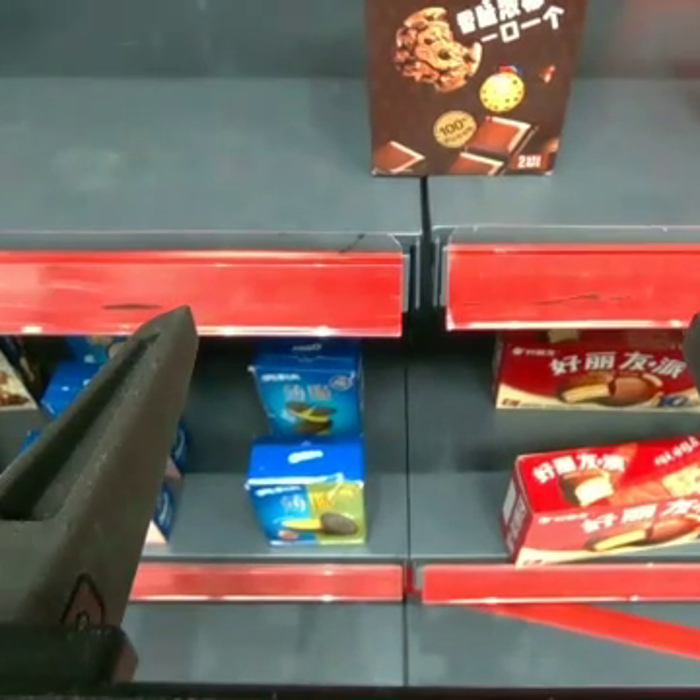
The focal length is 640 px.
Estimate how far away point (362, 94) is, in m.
0.35
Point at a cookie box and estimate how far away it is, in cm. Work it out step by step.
Location: (306, 473)
Edge pixels: (247, 490), (362, 490)
Size in the image = 362 - 247 = 115 px
True size ≈ 9.3 cm
Distance = focal length * true size / size in the image = 640 * 9.3 / 115 = 51.8 cm
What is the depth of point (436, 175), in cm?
29.5
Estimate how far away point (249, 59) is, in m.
0.38
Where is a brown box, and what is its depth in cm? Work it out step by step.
Location: (469, 57)
Edge pixels: (370, 87), (570, 87)
Size in the image = 570 - 370 = 200 px
True size ≈ 8.3 cm
Distance = focal length * true size / size in the image = 640 * 8.3 / 200 = 26.6 cm
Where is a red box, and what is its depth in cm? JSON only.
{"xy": [629, 496], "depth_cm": 52.9}
